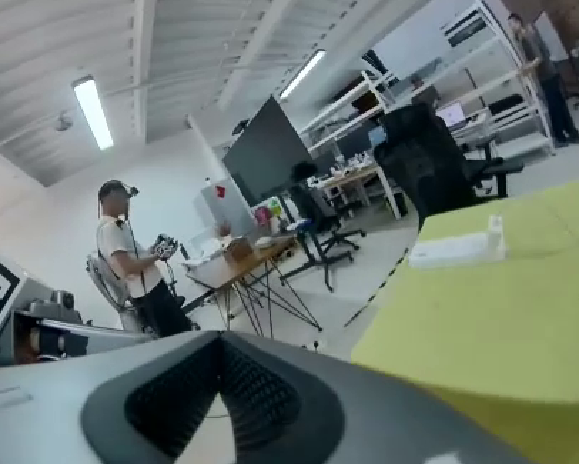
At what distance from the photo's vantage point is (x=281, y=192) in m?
2.073

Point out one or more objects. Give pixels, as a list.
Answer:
- charger [495, 233]

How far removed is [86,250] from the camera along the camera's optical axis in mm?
2079

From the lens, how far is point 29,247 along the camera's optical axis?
5.101 feet

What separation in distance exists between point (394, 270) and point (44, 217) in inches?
167.22

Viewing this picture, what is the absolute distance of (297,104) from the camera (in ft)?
14.746

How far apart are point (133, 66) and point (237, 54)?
4.741 feet

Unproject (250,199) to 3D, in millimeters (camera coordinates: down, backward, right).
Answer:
(-394, -2529, -457)

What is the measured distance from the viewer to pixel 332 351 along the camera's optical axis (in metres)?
1.308

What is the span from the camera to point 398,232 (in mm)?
2440

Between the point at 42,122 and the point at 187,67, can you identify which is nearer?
the point at 42,122

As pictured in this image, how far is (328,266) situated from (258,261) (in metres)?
1.357

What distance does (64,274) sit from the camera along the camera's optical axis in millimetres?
1856

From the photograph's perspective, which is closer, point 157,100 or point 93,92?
point 93,92

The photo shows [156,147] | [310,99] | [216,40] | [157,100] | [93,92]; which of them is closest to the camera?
[93,92]

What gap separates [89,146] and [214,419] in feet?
11.235

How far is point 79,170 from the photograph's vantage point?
2.086m

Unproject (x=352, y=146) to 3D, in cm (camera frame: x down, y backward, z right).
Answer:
(-131.2, -333.6, 103.4)
